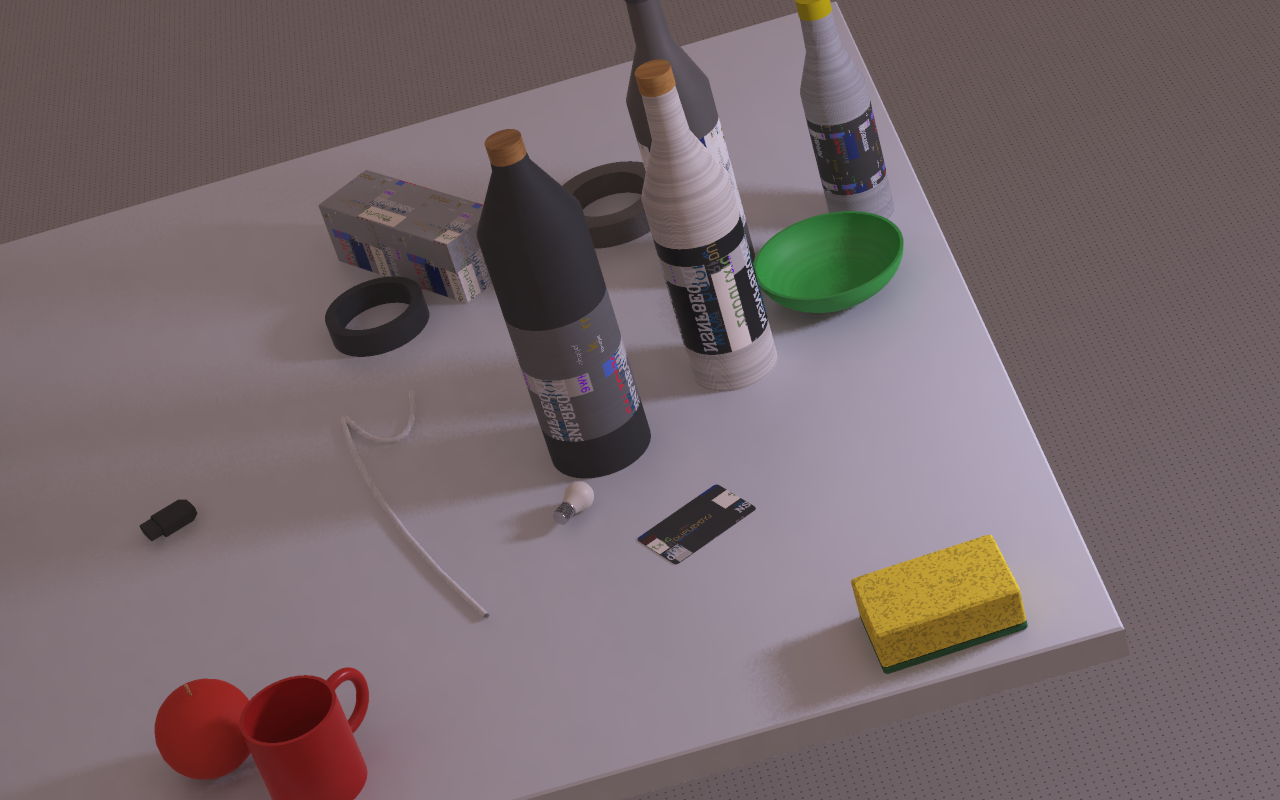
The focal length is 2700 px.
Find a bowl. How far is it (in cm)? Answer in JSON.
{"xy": [829, 261], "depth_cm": 243.7}
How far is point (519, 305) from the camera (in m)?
2.174
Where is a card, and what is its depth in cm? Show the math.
Pixel: (696, 524)
Opposite edges: (656, 552), (736, 495)
Size in the image = sqrt((736 - 656)^2 + (552 - 495)^2) = 98 px
Physical size: about 8.4 cm
Distance = focal length * physical size / size in the image = 2700 * 8.4 / 98 = 231.4 cm
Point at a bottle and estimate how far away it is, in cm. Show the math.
Pixel: (559, 316)
Opposite edges: (504, 319), (605, 285)
Size in the image = sqrt((605 - 504)^2 + (319 - 285)^2) = 107 px
Physical size: about 8.7 cm
Distance = focal length * physical size / size in the image = 2700 * 8.7 / 107 = 219.5 cm
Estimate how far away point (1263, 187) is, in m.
3.945
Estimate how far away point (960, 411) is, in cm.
221.9
